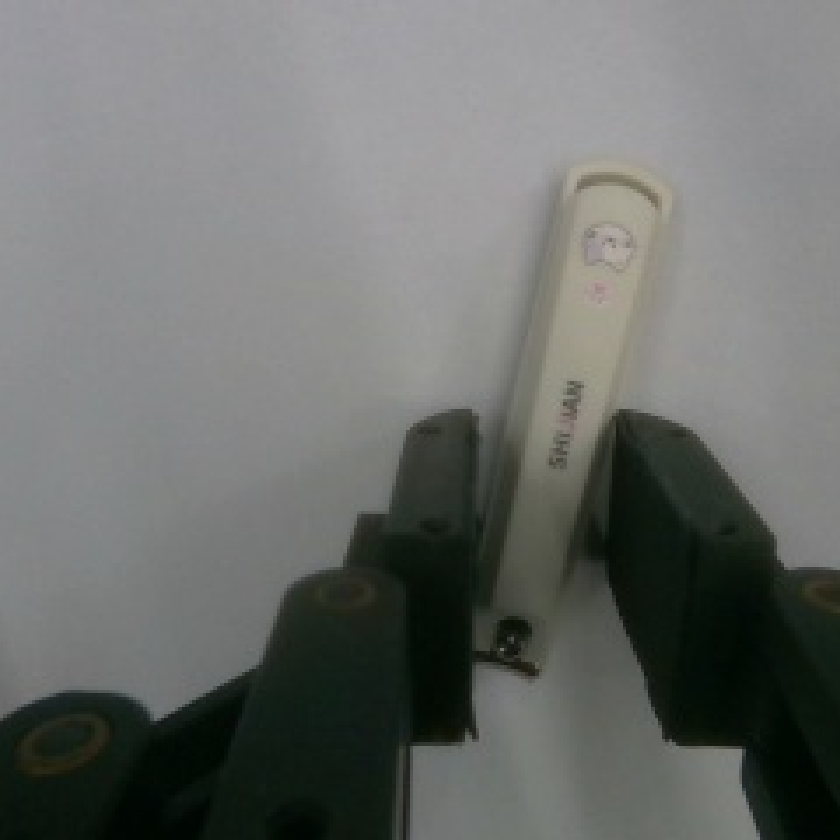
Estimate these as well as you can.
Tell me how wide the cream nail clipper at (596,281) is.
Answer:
1.2 centimeters.
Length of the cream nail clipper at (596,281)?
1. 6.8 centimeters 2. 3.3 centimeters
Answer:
1
